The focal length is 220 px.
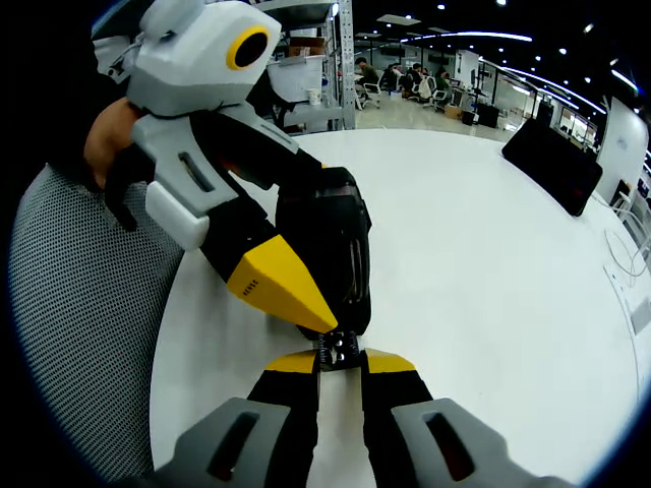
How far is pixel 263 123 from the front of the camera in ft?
0.435

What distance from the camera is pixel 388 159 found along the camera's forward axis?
0.301 m

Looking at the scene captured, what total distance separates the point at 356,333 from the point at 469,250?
0.428 ft

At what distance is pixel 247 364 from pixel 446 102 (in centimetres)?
495.3

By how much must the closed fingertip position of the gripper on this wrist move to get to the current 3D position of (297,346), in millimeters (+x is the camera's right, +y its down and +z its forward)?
(-28, 1, 4)

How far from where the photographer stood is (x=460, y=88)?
3058 millimetres

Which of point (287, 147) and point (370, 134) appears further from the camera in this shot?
point (370, 134)

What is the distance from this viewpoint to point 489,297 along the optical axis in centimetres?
13.8

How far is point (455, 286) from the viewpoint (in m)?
0.149

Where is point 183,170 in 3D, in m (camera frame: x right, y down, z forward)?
(-0.060, -0.032, 0.067)

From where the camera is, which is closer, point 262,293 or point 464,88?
point 262,293

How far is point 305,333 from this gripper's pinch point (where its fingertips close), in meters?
0.024

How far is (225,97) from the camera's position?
9.3 centimetres

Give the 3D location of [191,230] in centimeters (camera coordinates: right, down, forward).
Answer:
(-5.1, -0.7, 6.5)

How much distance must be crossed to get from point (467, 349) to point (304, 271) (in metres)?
0.121

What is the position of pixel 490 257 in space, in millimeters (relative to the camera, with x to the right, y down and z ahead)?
(146, 7, 164)

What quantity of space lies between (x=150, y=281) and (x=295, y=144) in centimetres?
20.0

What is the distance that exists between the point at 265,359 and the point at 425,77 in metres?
5.154

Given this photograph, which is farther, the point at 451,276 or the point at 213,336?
the point at 451,276

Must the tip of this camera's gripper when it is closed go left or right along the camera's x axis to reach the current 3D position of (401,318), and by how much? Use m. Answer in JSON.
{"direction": "right", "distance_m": 0.041}

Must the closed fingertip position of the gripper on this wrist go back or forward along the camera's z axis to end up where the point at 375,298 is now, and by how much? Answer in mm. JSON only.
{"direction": "forward", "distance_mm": 24}

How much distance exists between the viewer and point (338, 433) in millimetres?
90

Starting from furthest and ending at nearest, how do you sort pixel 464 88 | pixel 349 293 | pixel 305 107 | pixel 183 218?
pixel 464 88, pixel 305 107, pixel 349 293, pixel 183 218

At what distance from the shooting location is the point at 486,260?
0.163 m

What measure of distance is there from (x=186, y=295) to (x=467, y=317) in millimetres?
232

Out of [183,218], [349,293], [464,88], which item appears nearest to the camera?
[183,218]

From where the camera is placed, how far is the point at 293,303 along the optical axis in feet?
0.259
